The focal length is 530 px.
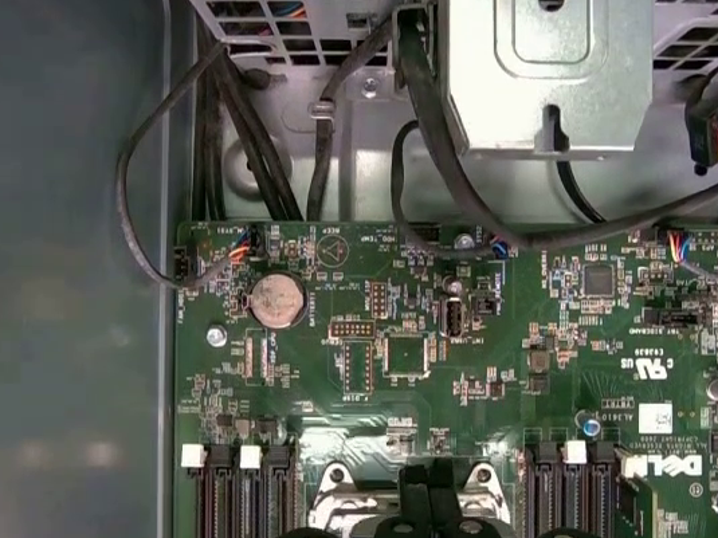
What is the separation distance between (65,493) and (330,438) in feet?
0.295

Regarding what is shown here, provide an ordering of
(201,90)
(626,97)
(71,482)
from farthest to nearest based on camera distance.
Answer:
(201,90) → (71,482) → (626,97)

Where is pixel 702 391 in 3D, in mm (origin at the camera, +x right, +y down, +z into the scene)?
(132, 47, 197)

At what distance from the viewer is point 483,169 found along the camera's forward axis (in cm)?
21.5

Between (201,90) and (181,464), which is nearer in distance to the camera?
(181,464)

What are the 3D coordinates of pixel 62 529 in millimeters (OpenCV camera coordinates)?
(-78, 68, 143)

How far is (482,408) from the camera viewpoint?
0.201 metres

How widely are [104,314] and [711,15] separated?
21.0cm

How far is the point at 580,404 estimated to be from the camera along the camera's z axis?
20.0cm

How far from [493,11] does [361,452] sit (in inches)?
6.16

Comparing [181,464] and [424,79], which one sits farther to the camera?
[181,464]

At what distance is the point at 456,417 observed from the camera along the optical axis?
20.2 cm

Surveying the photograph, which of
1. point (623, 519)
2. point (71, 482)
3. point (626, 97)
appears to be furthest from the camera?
point (623, 519)

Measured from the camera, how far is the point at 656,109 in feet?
0.699

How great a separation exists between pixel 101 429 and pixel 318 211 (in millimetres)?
108

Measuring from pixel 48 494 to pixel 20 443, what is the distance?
20 millimetres

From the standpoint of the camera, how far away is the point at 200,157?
0.722 ft

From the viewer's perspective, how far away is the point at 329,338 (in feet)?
0.669

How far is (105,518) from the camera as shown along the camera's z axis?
0.164 meters

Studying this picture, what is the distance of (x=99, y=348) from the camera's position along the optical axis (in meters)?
0.162

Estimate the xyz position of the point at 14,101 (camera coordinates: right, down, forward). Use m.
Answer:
(-0.080, -0.039, 0.125)

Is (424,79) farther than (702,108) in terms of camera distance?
No

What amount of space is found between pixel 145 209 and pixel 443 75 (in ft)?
0.376
